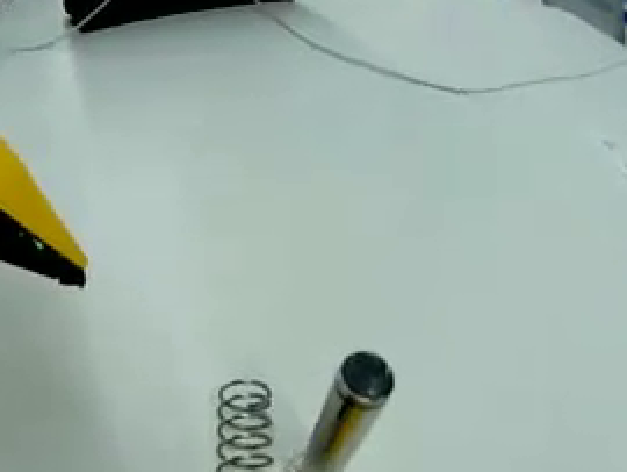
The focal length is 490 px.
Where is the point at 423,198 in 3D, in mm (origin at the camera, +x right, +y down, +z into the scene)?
(55, -19, 238)

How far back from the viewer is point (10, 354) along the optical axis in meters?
0.138

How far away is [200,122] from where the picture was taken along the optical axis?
26.3 centimetres

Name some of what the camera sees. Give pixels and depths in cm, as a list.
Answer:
- spring (242,456): 12.9 cm
- pin (342,422): 9.3 cm
- table (52,229): 10.5 cm

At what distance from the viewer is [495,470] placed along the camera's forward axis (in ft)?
0.449

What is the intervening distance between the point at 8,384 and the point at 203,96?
20.8 centimetres

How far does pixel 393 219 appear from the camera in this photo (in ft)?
0.727

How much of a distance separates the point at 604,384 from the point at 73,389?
20.0 centimetres

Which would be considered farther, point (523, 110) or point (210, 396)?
point (523, 110)

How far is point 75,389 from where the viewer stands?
5.28 inches

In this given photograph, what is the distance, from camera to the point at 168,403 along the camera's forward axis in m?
0.138

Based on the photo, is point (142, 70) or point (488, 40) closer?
point (142, 70)

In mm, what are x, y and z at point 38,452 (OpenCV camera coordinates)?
(-79, 62, 116)

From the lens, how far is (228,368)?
0.151 m

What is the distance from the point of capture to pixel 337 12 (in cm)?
46.8

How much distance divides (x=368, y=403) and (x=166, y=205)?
0.147 meters

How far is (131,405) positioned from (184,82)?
22.6 cm
